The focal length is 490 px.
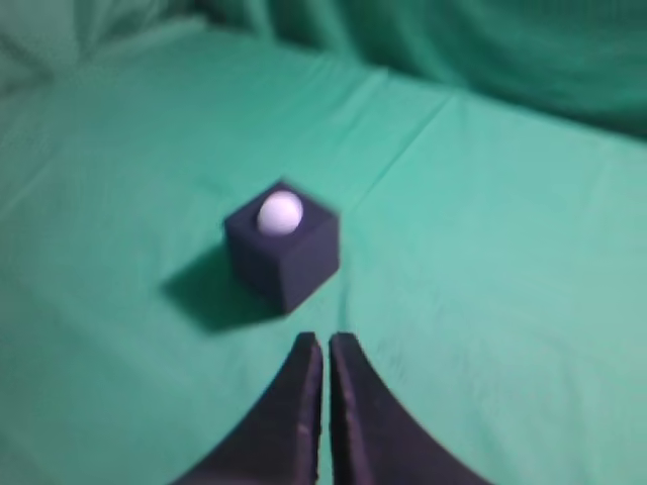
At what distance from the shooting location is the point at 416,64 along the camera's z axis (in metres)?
0.775

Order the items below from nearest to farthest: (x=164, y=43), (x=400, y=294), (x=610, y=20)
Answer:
1. (x=400, y=294)
2. (x=610, y=20)
3. (x=164, y=43)

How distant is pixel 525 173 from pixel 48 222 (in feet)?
1.905

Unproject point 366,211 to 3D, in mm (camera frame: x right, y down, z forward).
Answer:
(47, -15, 576)

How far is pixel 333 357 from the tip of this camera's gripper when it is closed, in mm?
21

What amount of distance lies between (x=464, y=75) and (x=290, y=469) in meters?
0.758

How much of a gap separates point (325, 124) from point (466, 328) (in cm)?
37.0

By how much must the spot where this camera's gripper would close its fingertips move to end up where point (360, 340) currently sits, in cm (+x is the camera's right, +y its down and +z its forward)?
(3.3, 8.1, 33.5)

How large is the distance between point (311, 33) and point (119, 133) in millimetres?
364

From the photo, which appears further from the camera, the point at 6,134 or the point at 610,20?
the point at 6,134

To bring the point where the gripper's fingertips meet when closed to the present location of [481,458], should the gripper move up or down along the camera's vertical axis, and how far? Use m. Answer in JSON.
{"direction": "down", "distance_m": 0.152}

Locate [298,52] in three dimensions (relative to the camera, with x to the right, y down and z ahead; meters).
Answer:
(-0.048, -0.305, 0.880)

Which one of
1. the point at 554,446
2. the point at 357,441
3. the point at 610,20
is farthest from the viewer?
the point at 610,20

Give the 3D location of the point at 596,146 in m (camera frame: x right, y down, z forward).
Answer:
(0.343, -0.099, 0.633)

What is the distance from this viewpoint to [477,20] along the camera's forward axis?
686mm

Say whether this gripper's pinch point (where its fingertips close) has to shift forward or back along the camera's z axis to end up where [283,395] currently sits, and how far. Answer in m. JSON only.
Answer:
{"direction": "back", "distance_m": 0.035}

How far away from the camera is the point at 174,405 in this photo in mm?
423

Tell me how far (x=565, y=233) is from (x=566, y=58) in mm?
257

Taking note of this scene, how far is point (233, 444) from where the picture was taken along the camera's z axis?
7.2cm

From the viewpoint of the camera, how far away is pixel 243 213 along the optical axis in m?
0.468

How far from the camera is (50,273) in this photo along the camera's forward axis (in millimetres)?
543

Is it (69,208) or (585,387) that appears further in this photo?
(69,208)

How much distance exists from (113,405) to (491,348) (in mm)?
332

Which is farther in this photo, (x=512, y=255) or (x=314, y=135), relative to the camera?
(x=314, y=135)

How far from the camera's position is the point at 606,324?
0.454 m

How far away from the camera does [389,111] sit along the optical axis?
0.719 m

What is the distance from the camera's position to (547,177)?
0.598 meters
